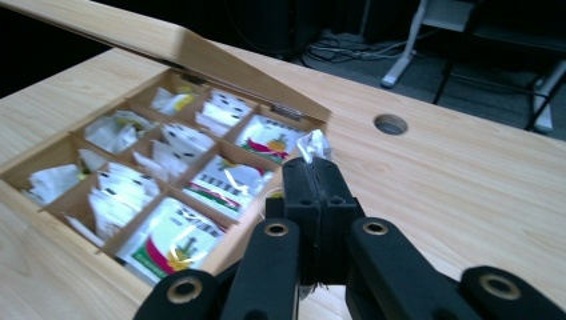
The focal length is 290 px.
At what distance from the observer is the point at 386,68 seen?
1.897 meters

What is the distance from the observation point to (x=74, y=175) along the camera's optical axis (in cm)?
29.1

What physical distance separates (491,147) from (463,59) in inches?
74.88

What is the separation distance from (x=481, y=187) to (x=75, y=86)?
0.622 metres

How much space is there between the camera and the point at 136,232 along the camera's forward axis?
226 millimetres

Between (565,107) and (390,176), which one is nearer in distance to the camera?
(390,176)

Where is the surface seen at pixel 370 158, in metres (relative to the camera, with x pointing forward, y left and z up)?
(0.378, -0.114, 0.002)

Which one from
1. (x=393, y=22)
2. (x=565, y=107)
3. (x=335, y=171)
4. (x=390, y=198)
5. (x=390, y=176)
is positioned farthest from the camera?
(x=393, y=22)

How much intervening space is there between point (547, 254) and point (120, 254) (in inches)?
15.47

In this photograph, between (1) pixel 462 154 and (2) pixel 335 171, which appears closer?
(2) pixel 335 171

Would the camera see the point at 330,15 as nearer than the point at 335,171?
No

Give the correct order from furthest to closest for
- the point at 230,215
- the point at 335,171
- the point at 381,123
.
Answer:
the point at 381,123
the point at 230,215
the point at 335,171

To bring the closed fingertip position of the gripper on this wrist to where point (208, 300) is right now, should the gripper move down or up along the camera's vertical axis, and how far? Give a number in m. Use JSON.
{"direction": "down", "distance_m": 0.019}

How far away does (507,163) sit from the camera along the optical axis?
376 mm

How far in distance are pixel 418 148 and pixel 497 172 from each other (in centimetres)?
9.7

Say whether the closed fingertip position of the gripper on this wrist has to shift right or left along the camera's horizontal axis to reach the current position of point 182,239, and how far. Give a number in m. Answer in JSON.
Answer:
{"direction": "left", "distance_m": 0.085}

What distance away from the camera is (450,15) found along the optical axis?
162.8cm

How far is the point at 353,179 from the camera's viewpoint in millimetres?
352

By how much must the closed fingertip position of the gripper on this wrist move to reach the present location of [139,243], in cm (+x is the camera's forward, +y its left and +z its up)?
(11.0, 11.9, -5.8)

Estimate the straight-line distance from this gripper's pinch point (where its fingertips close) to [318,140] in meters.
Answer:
0.040

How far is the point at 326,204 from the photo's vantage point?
0.260 ft

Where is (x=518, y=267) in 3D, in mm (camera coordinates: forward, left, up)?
(278, -228, -104)

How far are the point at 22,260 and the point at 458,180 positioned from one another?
0.476 m

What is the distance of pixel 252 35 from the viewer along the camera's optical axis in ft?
5.593

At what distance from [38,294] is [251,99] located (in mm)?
273

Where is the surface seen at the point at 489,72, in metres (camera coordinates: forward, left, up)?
(1.867, -1.341, 0.566)

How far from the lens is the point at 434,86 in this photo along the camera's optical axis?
1.763 metres
